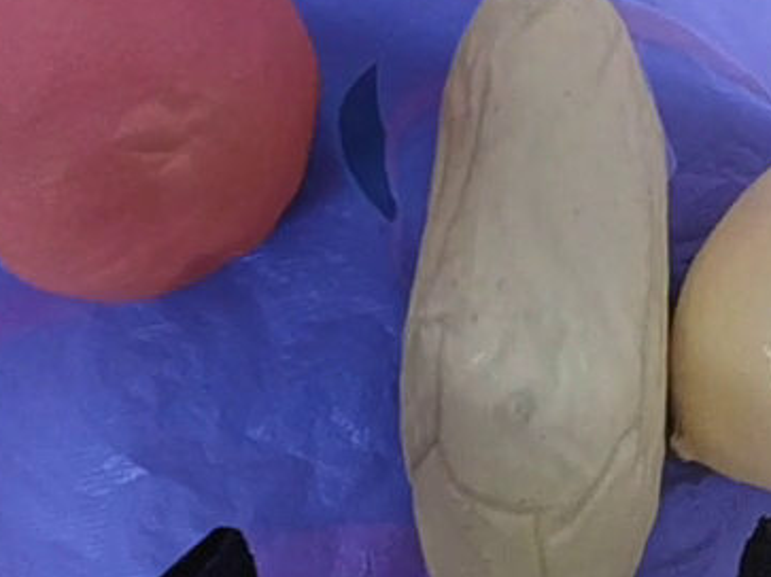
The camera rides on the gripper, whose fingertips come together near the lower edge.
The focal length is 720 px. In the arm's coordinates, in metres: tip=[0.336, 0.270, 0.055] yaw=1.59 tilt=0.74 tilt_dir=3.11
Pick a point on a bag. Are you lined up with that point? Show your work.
Bag: pixel (75, 438)
Spot straight below the gripper: (497, 559)
Offset right in the picture ≈ -0.092 m
Offset up in the picture ≈ 0.014 m
Picture right, in the arm's axes = (cos(yaw), sin(yaw)) = (cos(1.59), sin(1.59)) = (-0.019, 1.000)
Picture up, in the arm's axes = (-sin(yaw), cos(yaw)) = (-1.000, -0.019)
Move = offset right × picture right + offset up × picture up = -0.092 × (-0.019, 1.000) + 0.014 × (-1.000, -0.019) = (-0.012, -0.092) m
Target = tip + move = (0.336, 0.270) + (-0.012, -0.092) = (0.324, 0.178) m
Length of the move = √((-0.012)² + (-0.092)²) = 0.093 m
Lined up (within 0.02 m)? 0.093 ≥ 0.02, so no
